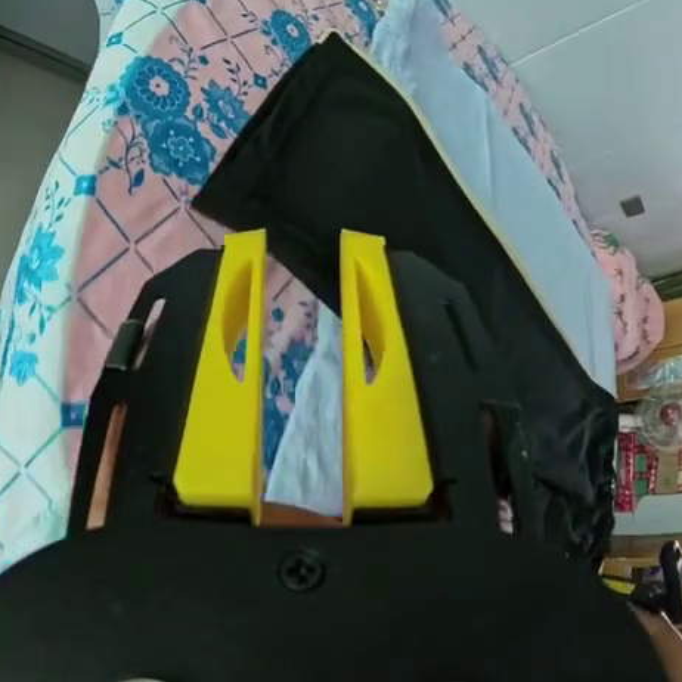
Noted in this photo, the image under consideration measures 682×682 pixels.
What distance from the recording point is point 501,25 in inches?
31.44

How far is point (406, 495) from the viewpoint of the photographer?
2.75 inches

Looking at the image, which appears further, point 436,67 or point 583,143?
point 583,143

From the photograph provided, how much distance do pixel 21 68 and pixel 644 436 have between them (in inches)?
151.31

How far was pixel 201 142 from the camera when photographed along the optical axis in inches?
10.58

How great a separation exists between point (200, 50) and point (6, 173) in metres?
1.02

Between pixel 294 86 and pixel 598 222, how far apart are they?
1.94 m

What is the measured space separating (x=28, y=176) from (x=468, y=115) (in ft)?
3.79

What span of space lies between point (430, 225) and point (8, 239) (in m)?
1.09

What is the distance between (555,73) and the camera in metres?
0.93

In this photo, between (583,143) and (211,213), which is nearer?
(211,213)

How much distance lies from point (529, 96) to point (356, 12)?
0.88 metres

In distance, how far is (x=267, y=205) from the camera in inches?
11.70

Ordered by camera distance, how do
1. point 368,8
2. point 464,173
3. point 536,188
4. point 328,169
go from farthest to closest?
1. point 536,188
2. point 464,173
3. point 368,8
4. point 328,169

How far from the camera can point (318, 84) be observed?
0.34m

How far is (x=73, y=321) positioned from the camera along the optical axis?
20.7 cm

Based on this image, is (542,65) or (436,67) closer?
(436,67)

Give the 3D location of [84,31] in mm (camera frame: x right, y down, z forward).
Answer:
(-727, -840, 800)

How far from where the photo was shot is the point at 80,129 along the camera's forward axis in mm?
224

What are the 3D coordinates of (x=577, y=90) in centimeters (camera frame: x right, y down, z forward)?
(74.0, -70.2, 98.3)

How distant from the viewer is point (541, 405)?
1.955 feet

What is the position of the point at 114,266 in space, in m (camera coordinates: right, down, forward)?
(-0.137, -0.040, 0.224)

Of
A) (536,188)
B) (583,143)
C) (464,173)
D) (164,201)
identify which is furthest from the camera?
(583,143)
